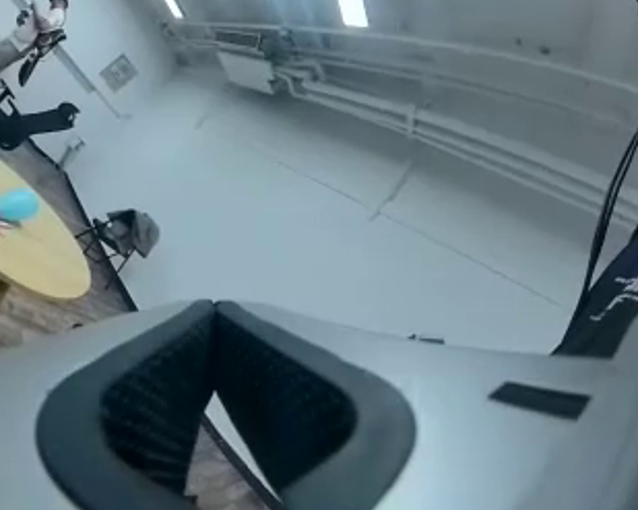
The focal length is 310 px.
The point at (87, 108) has a depth from the camera of 4.19 meters.
The camera sees the point at (93, 201) at a depth of 4.01 meters.
In this photo, of the point at (197, 104) and the point at (455, 319), the more distant one is the point at (197, 104).
The distance from the camera to the point at (498, 32) is 2.49 meters.
